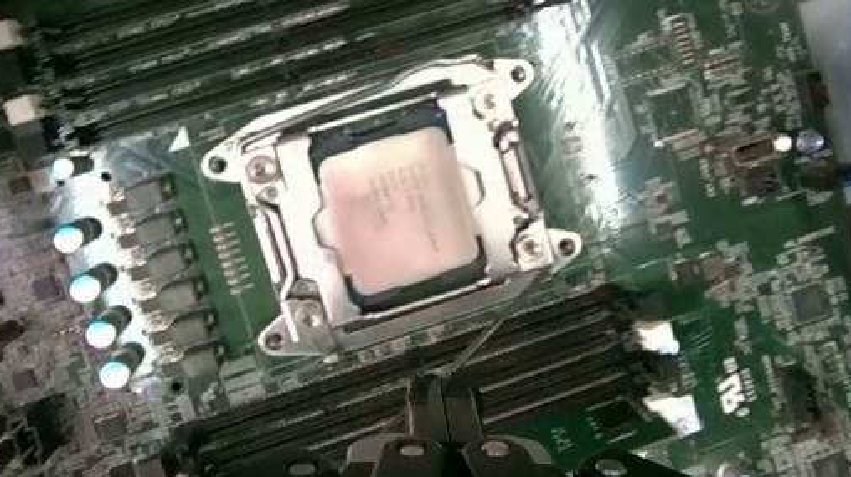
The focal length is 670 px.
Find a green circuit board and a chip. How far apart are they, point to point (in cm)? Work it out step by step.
Green circuit board: at (669, 74), depth ≈ 21.0 cm
Chip: at (397, 218), depth ≈ 19.5 cm
Difference across the image ≈ 9.6 cm
Depth difference = 21.0 − 19.5 = 1.5 cm
Total distance = √(difference across the image² + depth difference²) = √(9.6² + 1.5²) = 9.7 cm
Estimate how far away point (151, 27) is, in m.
0.192
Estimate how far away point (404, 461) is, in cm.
10.5
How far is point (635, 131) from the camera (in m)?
0.209
